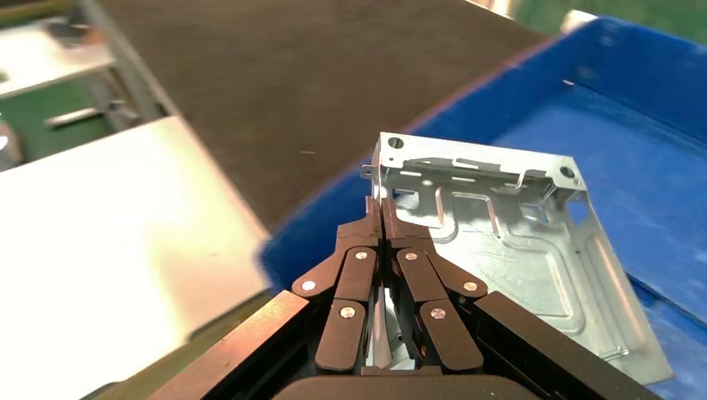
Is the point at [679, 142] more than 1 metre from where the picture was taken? no
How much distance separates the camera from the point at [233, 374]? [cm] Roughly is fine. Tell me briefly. From the viewpoint of this photo, the point at [233, 374] is 7 centimetres away.
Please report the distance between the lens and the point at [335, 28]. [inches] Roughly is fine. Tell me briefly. The point at [335, 28] is at a depth of 27 inches.
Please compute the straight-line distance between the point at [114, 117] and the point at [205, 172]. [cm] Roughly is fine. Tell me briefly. As the crow flies, the point at [114, 117] to the point at [205, 172] is 78 centimetres.
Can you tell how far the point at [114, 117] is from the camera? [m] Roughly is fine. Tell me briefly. Relative to the camera, the point at [114, 117] sits at a depth of 1.26 metres.
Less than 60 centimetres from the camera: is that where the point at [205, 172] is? no
